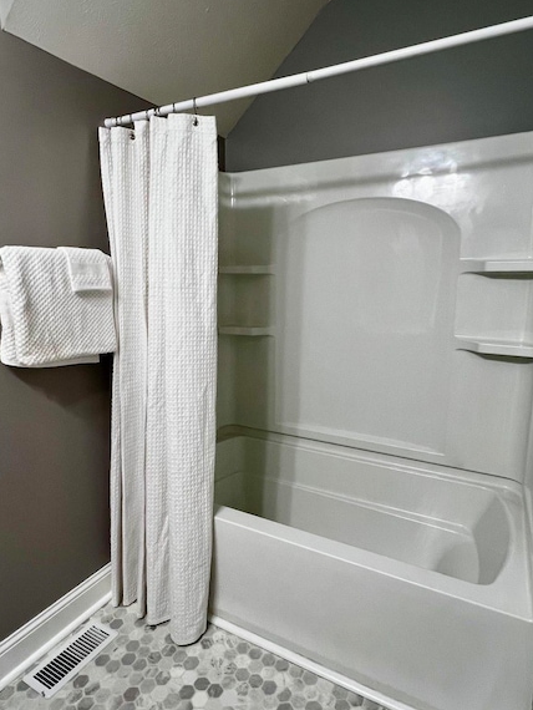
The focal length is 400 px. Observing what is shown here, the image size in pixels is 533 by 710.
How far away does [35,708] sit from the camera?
4.00 feet

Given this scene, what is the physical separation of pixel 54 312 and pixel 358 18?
5.97 feet

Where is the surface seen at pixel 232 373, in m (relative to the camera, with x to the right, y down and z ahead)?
(-0.19, 0.10, 2.25)

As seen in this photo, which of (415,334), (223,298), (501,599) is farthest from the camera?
(223,298)

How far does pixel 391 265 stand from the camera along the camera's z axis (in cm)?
183

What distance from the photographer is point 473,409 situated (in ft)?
5.59

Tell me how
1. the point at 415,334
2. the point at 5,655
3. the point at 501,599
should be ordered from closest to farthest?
the point at 501,599 → the point at 5,655 → the point at 415,334

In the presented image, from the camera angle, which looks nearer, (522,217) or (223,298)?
(522,217)

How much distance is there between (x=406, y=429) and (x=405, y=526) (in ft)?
1.37

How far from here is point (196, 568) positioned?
141 cm

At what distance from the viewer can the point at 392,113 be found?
5.77 ft

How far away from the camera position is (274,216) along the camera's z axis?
2.01 meters

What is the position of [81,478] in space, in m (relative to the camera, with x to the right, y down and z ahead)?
(-0.69, 0.45, 1.49)

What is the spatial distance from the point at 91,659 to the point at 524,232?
217 cm

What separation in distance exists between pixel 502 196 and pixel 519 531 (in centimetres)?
121

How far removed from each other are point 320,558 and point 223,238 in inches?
61.7

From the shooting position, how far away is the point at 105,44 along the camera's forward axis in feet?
4.28

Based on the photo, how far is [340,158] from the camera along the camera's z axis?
184 cm

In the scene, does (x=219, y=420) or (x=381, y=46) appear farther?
(x=219, y=420)

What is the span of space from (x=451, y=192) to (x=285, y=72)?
1.05 meters

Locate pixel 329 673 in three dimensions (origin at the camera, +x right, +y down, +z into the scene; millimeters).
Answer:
(201, 1024, 1336)

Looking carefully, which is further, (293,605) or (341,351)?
(341,351)

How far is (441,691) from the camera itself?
1.18 meters
